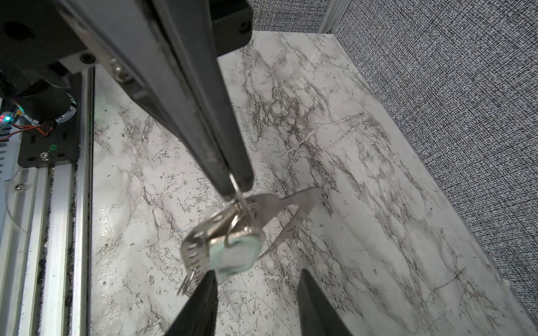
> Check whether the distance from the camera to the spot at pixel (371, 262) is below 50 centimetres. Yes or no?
Yes
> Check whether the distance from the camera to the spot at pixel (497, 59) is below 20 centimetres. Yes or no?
No
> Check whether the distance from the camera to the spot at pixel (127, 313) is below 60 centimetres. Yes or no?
Yes
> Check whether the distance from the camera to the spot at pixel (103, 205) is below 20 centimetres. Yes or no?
No
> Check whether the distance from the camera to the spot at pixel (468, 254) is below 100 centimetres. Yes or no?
Yes
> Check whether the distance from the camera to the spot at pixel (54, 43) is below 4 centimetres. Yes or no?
No
